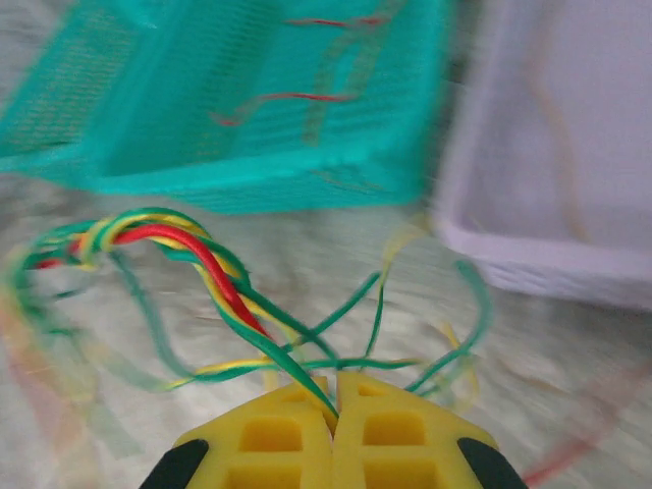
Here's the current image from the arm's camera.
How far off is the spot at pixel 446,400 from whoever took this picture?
215 mm
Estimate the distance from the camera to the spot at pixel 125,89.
334 mm
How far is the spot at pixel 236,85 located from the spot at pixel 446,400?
356 mm
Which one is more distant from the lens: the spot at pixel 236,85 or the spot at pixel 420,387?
the spot at pixel 236,85
